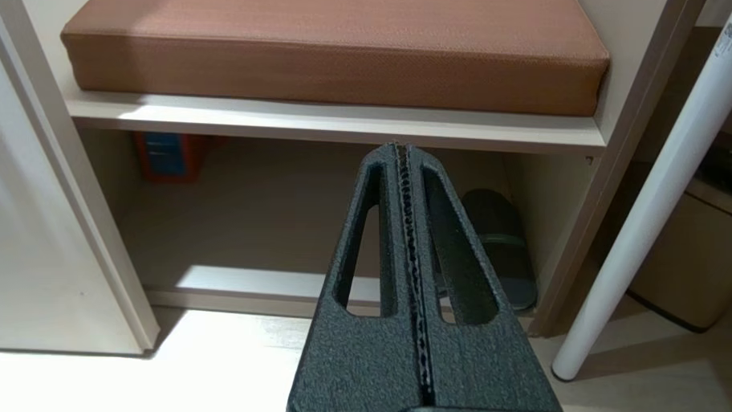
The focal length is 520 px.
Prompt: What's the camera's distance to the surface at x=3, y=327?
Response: It's about 79.5 centimetres away.

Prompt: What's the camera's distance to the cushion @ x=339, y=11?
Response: It's about 66.7 centimetres away.

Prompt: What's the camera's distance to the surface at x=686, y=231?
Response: It's about 84.7 centimetres away.

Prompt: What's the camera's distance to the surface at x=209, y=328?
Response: It's about 90.2 centimetres away.

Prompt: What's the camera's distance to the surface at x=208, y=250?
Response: It's about 95.2 centimetres away.

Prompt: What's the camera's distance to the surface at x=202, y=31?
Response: It's about 62.4 centimetres away.

